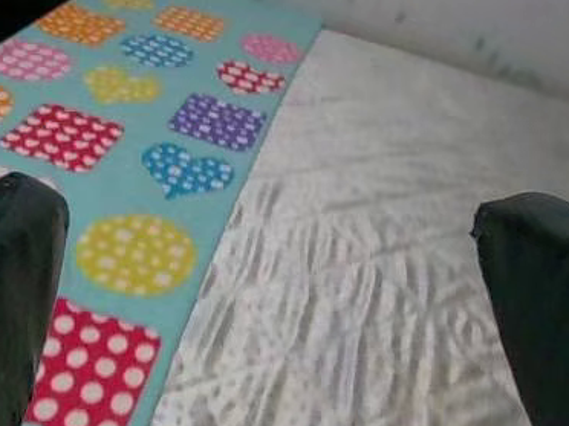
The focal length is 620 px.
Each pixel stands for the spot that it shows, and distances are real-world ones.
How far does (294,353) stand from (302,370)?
20 millimetres

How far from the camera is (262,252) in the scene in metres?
0.738

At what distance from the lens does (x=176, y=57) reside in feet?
3.566

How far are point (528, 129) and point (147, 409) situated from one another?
96.2 centimetres

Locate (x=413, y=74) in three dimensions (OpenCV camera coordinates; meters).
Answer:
(0.265, -0.288, 1.317)

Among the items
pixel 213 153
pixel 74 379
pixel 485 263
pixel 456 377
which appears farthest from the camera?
pixel 213 153

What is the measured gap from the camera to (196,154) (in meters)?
0.866

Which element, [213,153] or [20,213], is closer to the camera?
[20,213]

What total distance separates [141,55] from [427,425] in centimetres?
75.4

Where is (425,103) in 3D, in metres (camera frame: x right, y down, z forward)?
(0.265, -0.209, 1.207)

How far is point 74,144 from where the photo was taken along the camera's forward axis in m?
0.812

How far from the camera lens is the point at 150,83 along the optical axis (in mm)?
995

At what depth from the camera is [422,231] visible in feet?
2.816

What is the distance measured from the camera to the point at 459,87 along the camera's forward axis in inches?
51.77

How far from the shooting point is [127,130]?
0.871 meters

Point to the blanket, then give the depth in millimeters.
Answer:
(72, 144), 811 millimeters

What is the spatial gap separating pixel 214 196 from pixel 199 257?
0.123 m

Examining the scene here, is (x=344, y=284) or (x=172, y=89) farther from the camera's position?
(x=172, y=89)
